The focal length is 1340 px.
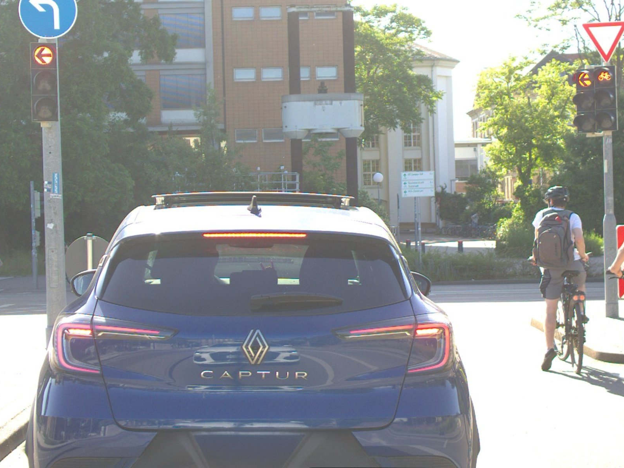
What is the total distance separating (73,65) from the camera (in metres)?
62.3

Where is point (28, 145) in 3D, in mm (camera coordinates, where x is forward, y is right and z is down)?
(51255, -10899, -3392)

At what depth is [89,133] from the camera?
172 feet

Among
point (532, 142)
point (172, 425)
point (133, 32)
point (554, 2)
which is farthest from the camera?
point (532, 142)

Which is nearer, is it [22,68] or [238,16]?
[22,68]

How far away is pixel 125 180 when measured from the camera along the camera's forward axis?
53634 mm

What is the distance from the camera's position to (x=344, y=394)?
4902 mm

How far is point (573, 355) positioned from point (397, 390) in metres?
8.58

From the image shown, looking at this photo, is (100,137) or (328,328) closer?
(328,328)

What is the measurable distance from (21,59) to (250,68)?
29.5m

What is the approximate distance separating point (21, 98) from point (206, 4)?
28233 mm

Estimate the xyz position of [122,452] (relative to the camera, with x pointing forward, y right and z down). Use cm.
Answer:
(483, -69, 79)

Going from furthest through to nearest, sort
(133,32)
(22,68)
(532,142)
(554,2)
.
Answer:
(532,142) > (554,2) > (133,32) > (22,68)

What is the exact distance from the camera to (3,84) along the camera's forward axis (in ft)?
167

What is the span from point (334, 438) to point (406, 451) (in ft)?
0.87

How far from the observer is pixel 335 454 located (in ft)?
15.6

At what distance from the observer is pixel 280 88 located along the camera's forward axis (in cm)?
7945

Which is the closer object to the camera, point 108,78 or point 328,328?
point 328,328

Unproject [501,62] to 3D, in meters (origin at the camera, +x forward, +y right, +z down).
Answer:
(77.94, 11.06, -9.90)

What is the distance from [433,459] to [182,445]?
92 cm

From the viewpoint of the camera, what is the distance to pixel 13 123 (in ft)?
172

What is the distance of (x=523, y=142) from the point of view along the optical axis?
76276 mm

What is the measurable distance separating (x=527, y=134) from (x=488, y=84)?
17.4ft
